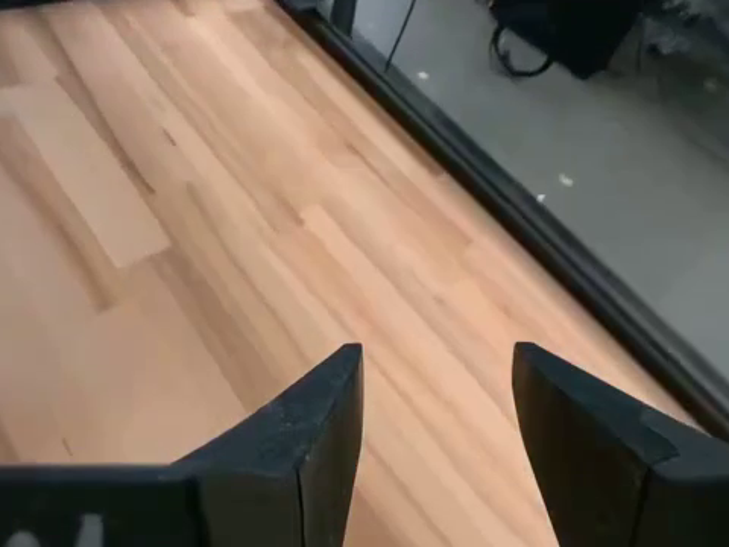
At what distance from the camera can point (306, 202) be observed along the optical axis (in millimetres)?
422

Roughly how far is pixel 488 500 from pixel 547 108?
6.964 ft

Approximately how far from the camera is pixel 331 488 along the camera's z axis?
0.246 feet

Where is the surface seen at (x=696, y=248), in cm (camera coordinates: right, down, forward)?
(130.8, -9.9, 184.3)

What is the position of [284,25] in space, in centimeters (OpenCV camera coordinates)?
(-8.8, -27.7, 55.4)

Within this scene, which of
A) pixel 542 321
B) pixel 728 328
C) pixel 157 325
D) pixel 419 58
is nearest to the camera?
pixel 157 325

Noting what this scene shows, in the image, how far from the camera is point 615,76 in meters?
2.386

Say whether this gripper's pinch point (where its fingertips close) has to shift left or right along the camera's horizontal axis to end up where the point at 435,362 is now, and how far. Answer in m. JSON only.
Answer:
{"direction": "right", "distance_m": 0.035}

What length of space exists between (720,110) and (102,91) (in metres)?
3.004

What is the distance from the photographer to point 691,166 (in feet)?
6.978

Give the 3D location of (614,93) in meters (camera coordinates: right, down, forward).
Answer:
(1.211, -0.872, 2.299)

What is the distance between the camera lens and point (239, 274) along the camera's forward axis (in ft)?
1.216

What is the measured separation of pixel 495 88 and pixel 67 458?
2.160 metres

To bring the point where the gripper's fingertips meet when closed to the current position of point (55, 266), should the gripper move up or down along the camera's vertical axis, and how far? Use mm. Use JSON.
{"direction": "up", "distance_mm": 24}

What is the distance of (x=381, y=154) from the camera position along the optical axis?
1.551 feet

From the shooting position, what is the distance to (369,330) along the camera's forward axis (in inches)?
14.45

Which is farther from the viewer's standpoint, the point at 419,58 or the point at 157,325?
the point at 419,58

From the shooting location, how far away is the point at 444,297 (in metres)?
0.397

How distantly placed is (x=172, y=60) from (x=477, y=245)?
340 millimetres

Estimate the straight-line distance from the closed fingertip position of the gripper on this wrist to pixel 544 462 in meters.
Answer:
0.030

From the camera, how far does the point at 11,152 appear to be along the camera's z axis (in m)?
0.389

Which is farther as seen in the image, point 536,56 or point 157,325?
point 536,56

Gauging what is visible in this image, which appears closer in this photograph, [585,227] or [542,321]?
[542,321]

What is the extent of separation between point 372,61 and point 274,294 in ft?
0.972

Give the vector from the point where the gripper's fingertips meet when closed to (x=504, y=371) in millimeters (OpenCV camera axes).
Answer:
(90, 56, 262)

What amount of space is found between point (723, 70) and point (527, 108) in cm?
147.1

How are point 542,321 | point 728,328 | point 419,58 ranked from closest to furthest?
point 542,321 → point 728,328 → point 419,58
